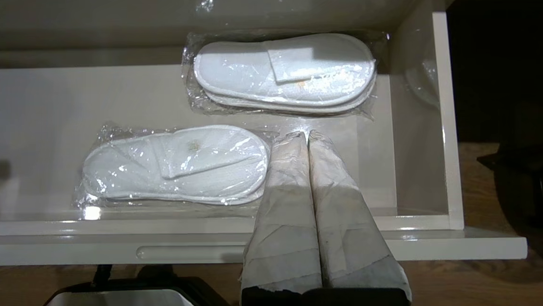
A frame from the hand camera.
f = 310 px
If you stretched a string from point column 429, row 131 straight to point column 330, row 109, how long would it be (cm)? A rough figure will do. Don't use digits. Fourteen centimetres.
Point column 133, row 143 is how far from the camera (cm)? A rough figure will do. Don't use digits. Forty-four centimetres.
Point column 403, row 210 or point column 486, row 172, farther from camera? Point column 486, row 172.
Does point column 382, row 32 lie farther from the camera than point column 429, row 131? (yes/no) Yes.
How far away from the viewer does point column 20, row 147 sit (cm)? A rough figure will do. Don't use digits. Forty-eight centimetres.
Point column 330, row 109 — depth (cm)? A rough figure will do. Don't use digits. Forty-three centimetres.
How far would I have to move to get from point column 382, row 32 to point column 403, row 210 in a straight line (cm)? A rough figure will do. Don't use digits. Twenty-five centimetres.
